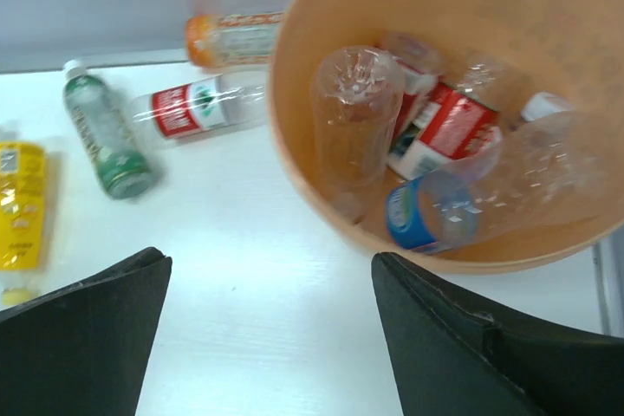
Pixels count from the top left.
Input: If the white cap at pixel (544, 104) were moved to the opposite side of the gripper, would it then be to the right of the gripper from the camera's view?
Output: no
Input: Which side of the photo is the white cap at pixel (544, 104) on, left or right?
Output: right
